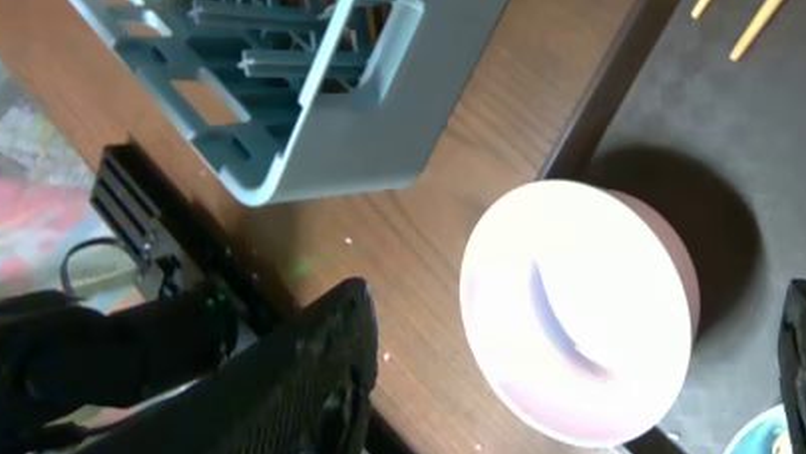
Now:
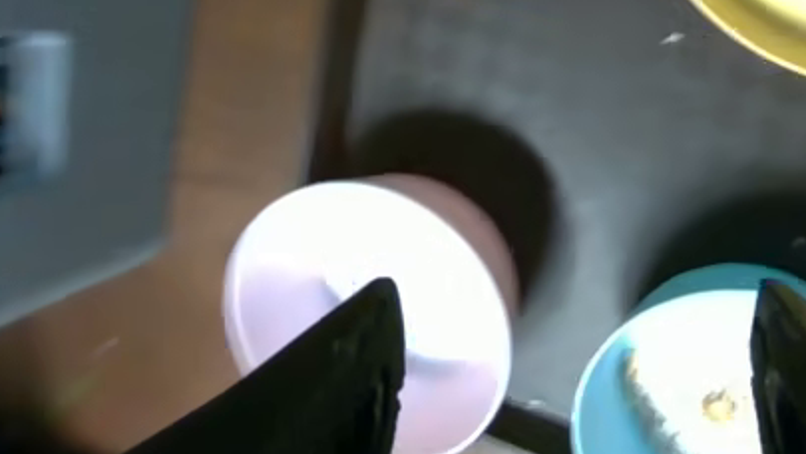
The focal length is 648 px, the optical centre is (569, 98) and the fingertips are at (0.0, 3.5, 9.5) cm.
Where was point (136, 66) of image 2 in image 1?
[455, 40]
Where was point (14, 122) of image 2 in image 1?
[373, 58]
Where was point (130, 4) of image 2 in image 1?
out of view
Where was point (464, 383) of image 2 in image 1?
[628, 394]
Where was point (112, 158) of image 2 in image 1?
[414, 103]
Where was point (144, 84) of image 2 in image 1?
[454, 54]
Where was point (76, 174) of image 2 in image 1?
[391, 109]
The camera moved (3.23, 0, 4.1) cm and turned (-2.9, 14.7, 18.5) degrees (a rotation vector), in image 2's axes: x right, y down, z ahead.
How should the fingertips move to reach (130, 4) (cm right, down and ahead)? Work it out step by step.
Match in image 1: out of view, so can't triangulate
Estimated depth ~ 26.3 cm
Right of the camera ~ -18.0 cm
Down from the camera ~ -3.8 cm
Offset = (right, down, depth) - fingertips = (-18.0, -3.8, 26.3) - (0.0, 3.5, 9.5) = (-18.0, -7.3, 16.8) cm
Between the fingers? no
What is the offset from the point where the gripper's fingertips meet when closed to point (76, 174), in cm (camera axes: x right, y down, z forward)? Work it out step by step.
Match in image 1: (391, 109)
Lens distortion: small
With the camera's turn undone = (391, 109) rotated by (2.9, -14.7, -18.5) degrees = (207, 167)
Disparity in x = 207 - 76 = 131 px
Pixels from centre = 207 - 569 = -362 px
Depth = (focal length * move right - pixels from centre * move ahead) / disparity = (648 * 3.23 - (-362) * 4.1) / 131 = (2093.04 - (-1484.2)) / 131 = 3577.24 / 131 = 27.3 cm
Right of the camera ~ -21.0 cm
Down from the camera ~ 3.2 cm
Offset = (right, down, depth) - fingertips = (-21.0, 3.2, 27.3) - (0.0, 3.5, 9.5) = (-21.0, -0.3, 17.8) cm
Between the fingers? no
